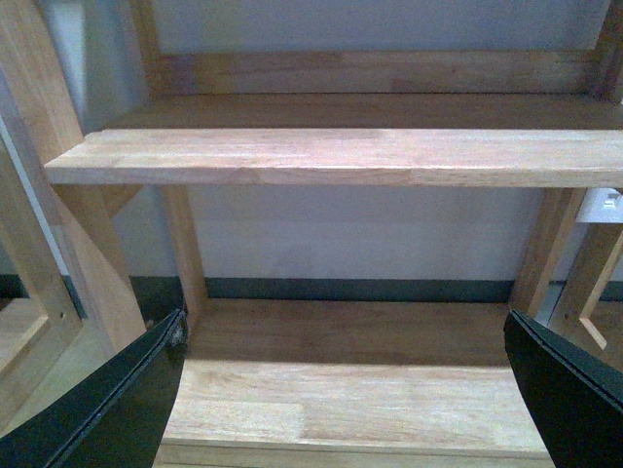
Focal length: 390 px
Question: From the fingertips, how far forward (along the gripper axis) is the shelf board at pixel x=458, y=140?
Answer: around 11.3 inches

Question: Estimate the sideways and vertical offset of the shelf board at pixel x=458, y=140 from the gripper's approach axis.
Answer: 5.1 inches right / 1.3 inches down

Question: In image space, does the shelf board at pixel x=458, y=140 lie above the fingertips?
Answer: yes

